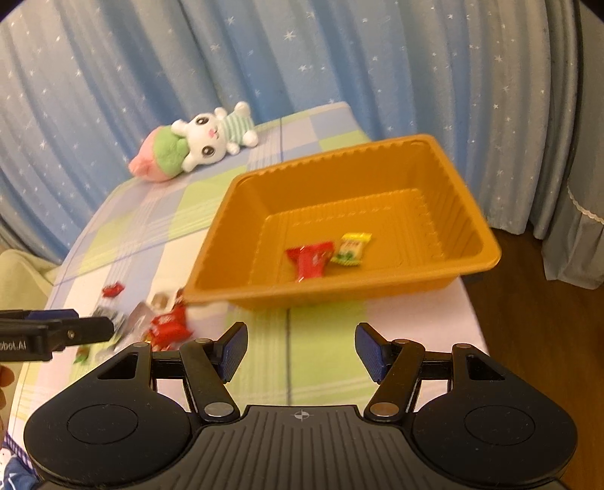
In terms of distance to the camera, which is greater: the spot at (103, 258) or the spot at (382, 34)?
spot at (382, 34)

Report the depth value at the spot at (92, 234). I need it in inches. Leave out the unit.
24.0

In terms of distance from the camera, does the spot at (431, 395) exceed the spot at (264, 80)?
no

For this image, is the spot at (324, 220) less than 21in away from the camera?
yes

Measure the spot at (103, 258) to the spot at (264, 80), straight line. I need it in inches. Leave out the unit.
25.2

